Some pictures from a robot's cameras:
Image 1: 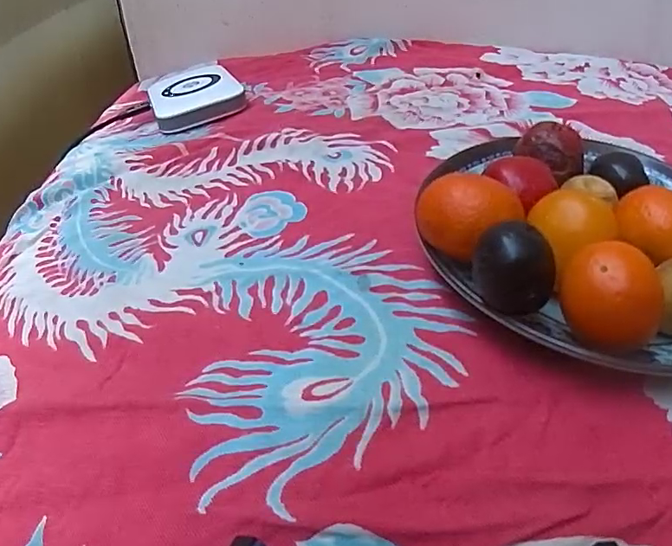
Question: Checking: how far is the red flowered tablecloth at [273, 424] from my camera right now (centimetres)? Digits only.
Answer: 14

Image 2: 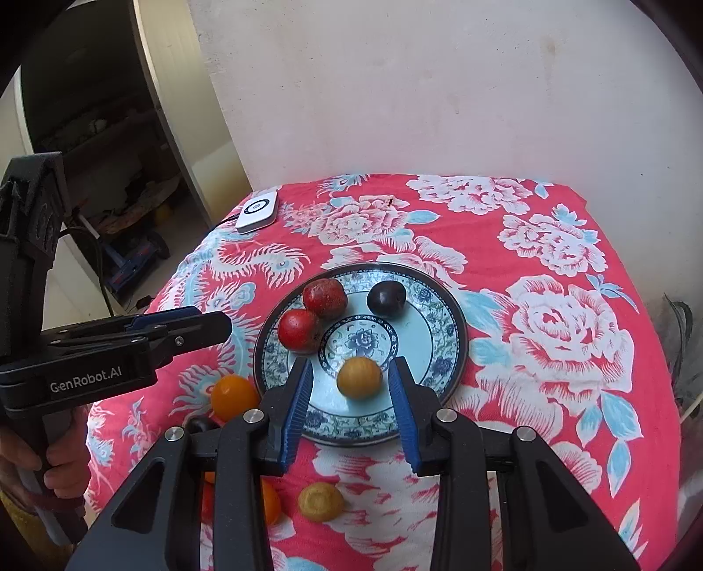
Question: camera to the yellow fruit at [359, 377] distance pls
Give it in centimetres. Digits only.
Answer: 15

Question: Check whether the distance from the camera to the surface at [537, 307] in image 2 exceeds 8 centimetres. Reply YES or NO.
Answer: YES.

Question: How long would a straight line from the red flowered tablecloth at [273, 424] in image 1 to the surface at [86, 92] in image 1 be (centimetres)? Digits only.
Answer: 201

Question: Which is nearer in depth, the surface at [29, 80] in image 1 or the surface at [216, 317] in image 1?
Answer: surface at [216, 317] in image 1

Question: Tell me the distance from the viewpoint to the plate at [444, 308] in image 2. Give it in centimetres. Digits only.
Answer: 18

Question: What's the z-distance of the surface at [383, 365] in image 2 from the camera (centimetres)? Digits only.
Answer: 17

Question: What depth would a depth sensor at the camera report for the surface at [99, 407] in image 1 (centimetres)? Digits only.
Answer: 16

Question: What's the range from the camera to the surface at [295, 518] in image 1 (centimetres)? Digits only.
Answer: 12

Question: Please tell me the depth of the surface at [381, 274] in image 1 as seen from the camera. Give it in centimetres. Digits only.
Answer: 19

